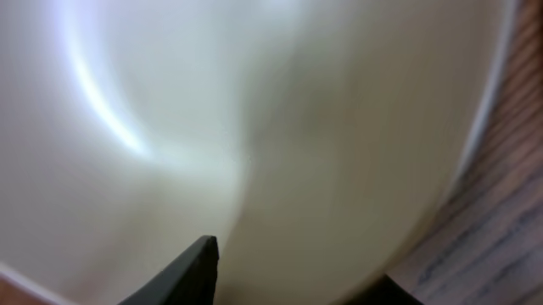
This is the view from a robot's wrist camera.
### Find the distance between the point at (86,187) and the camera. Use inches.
The point at (86,187) sits about 4.6 in away.

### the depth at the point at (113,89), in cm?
12.2 cm, roughly.

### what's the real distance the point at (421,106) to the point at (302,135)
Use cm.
It's about 4.2 cm.

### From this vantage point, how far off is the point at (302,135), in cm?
It's 10.6 cm away.

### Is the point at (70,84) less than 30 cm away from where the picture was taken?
yes

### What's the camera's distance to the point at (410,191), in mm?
Maybe 101 mm.

